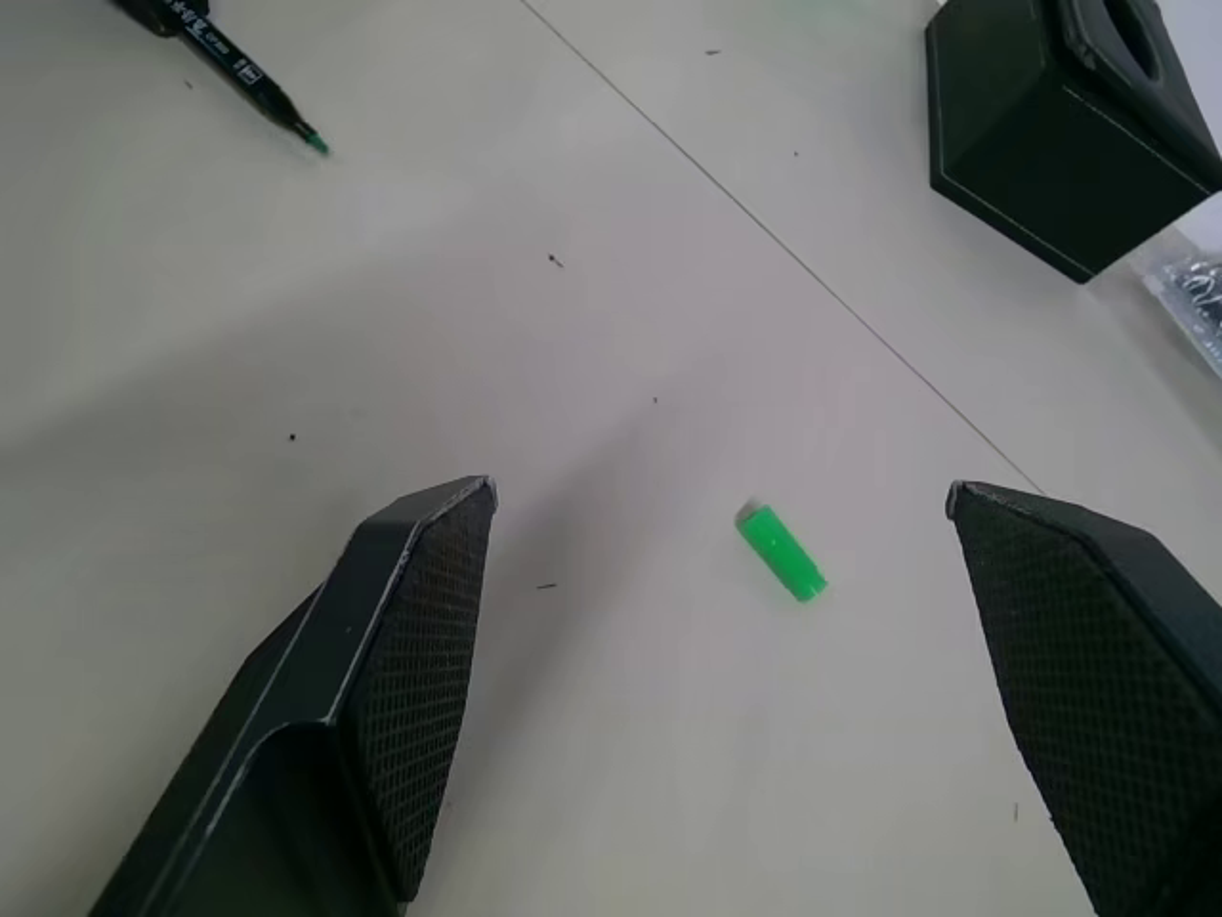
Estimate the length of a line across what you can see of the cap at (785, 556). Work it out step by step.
Physical size: about 3.4 cm
Endpoints: (743, 507), (818, 594)
Size in the image = sqrt((818 - 743)^2 + (594 - 507)^2) = 115 px
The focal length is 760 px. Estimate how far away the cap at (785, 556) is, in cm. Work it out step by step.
Distance from the camera = focal length * physical size / size in the image = 760 * 3.4 / 115 = 22.5 cm
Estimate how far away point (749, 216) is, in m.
0.32
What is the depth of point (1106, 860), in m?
0.07
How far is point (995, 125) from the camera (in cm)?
38.8
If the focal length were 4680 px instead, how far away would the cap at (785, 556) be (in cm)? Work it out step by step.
Distance from the camera = focal length * physical size / size in the image = 4680 * 3.4 / 115 = 138.4 cm
